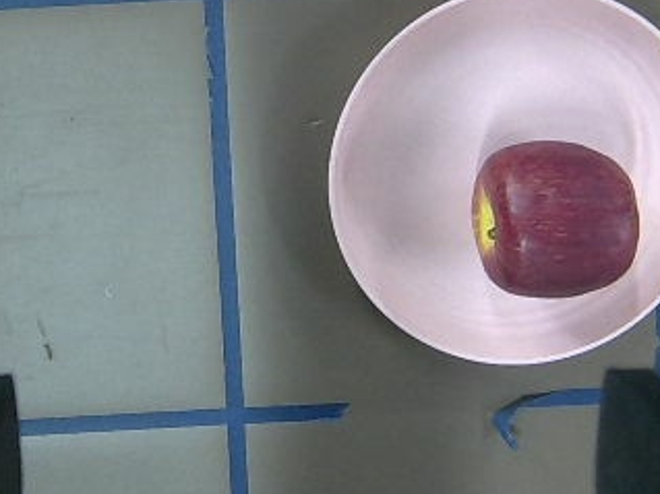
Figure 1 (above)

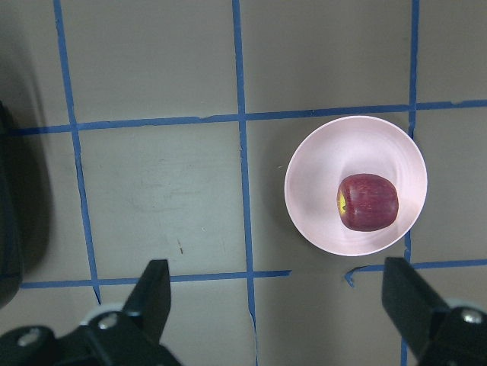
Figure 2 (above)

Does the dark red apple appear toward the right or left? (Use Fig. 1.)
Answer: right
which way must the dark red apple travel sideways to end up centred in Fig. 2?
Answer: left
